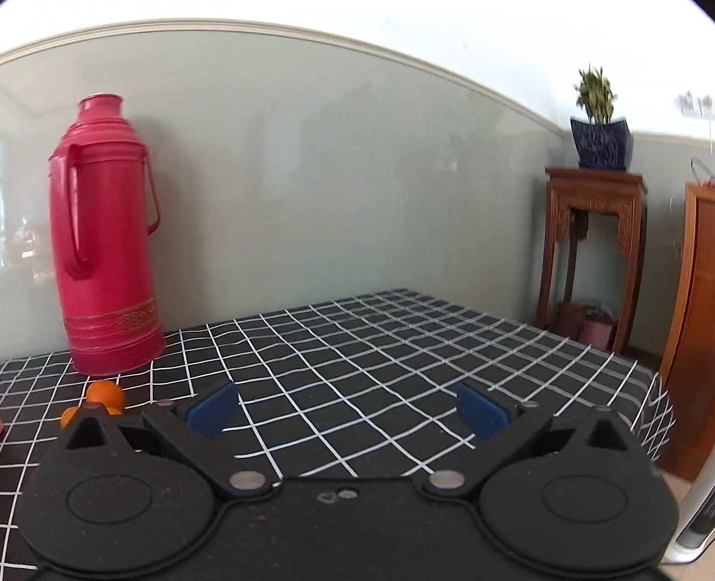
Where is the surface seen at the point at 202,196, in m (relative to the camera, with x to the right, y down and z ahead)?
(-0.251, -0.155, 0.495)

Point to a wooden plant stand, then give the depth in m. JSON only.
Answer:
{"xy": [593, 198], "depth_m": 0.745}

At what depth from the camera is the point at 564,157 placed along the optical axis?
3.714 feet

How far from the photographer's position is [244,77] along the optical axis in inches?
19.12

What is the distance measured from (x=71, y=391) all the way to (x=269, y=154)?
0.480 metres

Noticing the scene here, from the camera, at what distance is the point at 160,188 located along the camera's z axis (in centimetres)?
45.3

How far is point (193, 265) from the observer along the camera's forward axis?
1.660 feet

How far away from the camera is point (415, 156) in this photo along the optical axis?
711 mm

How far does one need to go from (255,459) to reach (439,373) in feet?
0.713

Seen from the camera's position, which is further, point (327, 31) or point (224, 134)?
point (327, 31)

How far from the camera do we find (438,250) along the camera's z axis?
2.615 ft

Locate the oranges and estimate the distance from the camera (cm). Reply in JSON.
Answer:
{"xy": [105, 394], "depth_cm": 23.0}

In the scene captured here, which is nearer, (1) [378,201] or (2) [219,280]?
(2) [219,280]

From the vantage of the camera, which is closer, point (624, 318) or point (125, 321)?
point (125, 321)

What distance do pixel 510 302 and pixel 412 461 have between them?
3.007ft

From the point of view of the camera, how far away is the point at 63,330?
38.7cm

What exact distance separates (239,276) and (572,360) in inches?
20.68

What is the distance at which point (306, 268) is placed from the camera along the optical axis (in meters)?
0.618

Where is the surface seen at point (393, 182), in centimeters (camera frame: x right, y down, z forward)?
(7.8, -22.9, 69.3)
